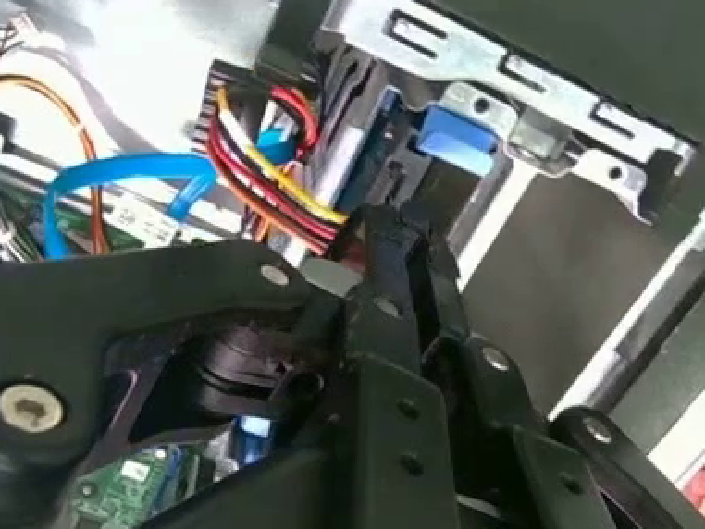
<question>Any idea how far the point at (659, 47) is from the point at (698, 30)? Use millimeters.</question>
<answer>8 mm</answer>
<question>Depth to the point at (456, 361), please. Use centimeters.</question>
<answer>12.5 cm</answer>
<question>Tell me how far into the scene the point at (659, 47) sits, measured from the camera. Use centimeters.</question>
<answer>14.3 cm</answer>
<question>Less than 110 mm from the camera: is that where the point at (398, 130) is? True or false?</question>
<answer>false</answer>
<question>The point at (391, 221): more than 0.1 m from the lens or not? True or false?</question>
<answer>true</answer>
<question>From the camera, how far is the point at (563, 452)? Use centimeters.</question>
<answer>9.8 cm</answer>
